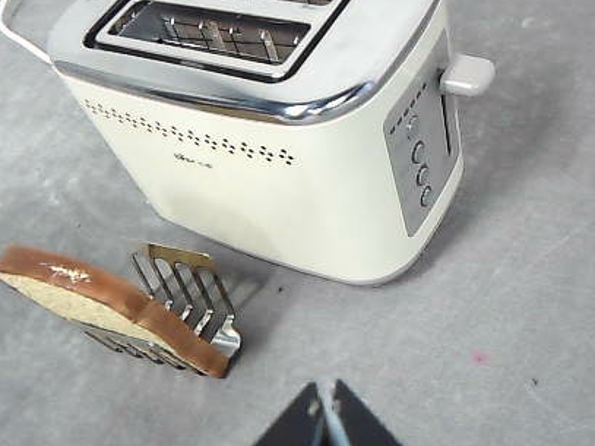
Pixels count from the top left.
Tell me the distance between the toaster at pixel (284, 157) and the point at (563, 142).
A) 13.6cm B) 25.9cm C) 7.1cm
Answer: B)
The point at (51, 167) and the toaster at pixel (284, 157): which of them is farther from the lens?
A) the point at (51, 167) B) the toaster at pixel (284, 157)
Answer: A)
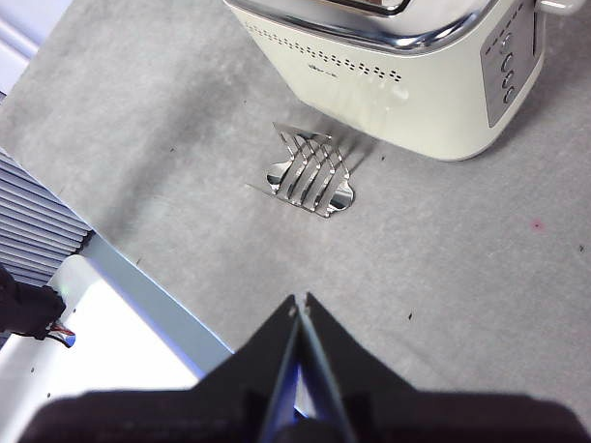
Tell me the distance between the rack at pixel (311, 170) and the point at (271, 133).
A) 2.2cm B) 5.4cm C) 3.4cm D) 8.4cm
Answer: D)
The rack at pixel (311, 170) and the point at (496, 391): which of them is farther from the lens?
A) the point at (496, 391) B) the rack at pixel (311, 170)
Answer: B)
